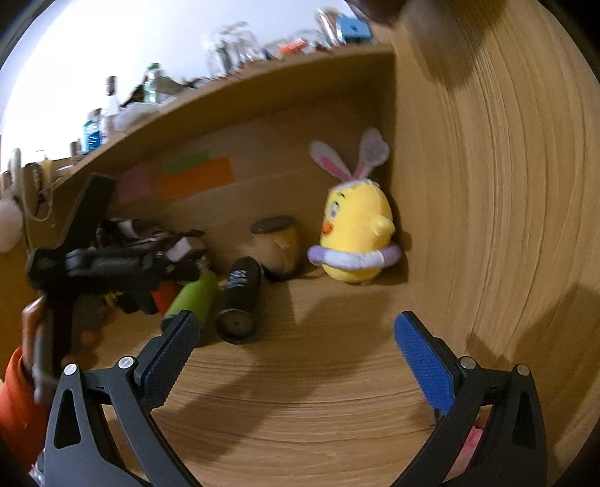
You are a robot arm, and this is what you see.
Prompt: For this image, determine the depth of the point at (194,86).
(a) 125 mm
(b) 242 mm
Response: (b) 242 mm

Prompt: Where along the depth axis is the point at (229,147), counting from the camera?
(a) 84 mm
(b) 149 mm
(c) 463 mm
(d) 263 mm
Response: (c) 463 mm

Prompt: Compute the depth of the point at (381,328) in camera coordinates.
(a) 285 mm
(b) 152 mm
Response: (a) 285 mm

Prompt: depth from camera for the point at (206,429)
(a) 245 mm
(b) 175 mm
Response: (b) 175 mm

